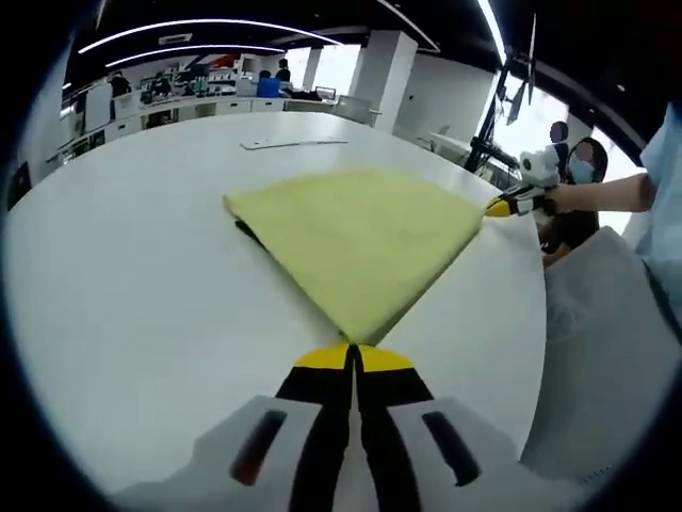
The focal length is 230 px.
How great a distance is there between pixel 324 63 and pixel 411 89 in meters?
2.56

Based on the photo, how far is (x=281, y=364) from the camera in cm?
11.5

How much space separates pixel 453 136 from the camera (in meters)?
4.04

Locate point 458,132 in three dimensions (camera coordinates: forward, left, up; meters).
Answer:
(3.948, -2.305, 2.532)

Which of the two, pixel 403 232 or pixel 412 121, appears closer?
pixel 403 232

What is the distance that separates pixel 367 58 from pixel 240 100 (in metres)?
3.26

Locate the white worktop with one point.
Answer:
(128,277)

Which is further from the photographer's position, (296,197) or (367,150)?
(367,150)

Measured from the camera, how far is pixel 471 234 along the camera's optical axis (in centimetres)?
30.3

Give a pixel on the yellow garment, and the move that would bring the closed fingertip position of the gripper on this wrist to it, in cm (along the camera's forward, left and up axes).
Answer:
[357,240], offset (8.7, -0.8, 6.0)

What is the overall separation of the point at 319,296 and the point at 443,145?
2.35 metres

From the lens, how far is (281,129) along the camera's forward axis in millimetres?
566

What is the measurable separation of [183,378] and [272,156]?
382mm

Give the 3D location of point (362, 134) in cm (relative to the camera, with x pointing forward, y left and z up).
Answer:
(73.6, -4.2, 41.8)

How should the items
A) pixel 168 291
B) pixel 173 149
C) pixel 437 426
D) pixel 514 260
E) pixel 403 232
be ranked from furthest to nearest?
pixel 173 149, pixel 514 260, pixel 403 232, pixel 168 291, pixel 437 426

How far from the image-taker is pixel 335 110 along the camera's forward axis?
260.8 cm

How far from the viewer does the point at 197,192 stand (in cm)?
23.0

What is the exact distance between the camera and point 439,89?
3738 mm

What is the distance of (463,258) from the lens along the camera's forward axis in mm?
247
